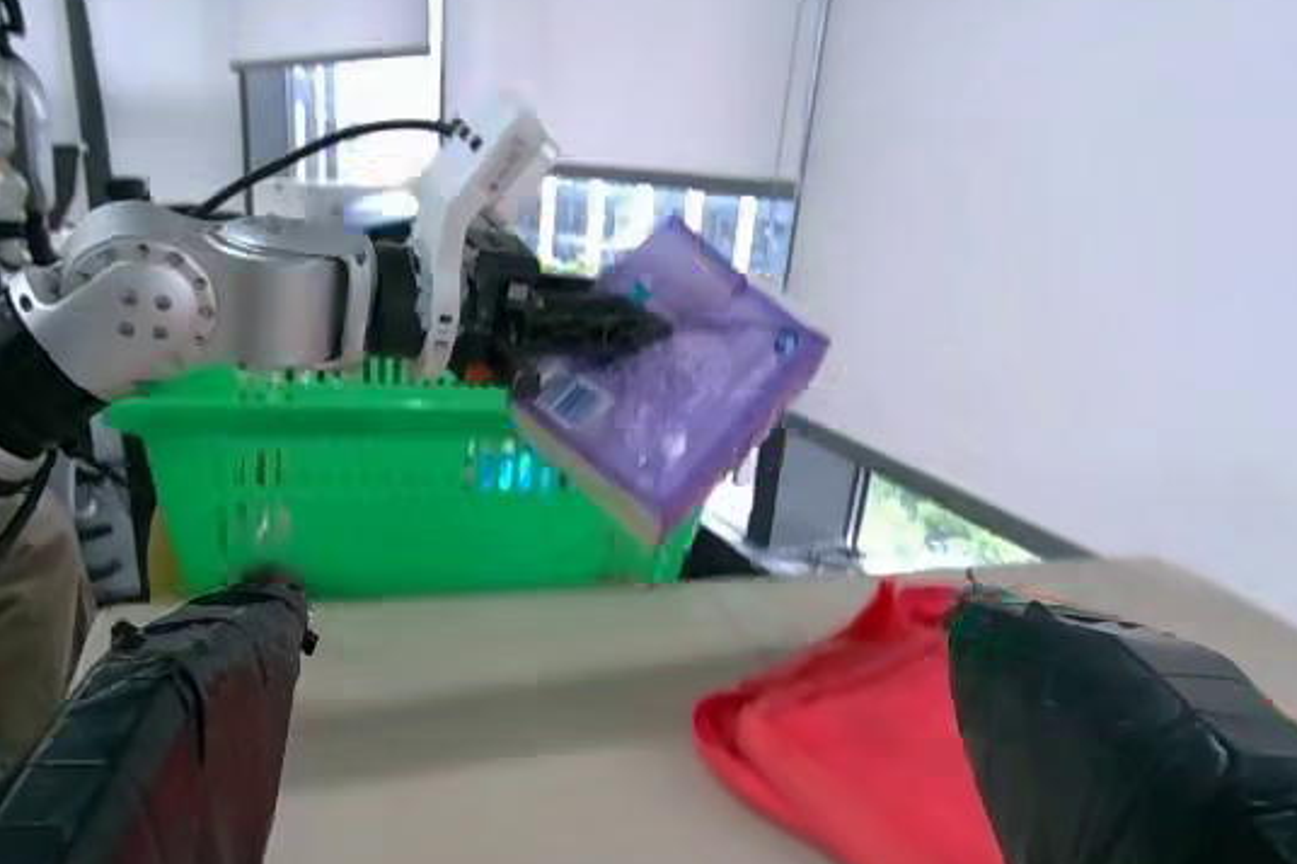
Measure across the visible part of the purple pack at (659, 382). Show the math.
Real size ~ 12.2 cm
Opposite edges: (577, 478), (749, 279)
Size in the image = sqrt((749 - 577)**2 + (478 - 279)**2) = 263 px
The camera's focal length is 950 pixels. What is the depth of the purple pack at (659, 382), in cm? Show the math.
Depth = focal length * real size / size in the image = 950 * 12.2 / 263 = 44.1 cm
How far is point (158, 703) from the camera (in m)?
0.07
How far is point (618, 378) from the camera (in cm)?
42.5
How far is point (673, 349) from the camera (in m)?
0.43
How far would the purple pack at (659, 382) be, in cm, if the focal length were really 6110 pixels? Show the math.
Depth = focal length * real size / size in the image = 6110 * 12.2 / 263 = 283.4 cm
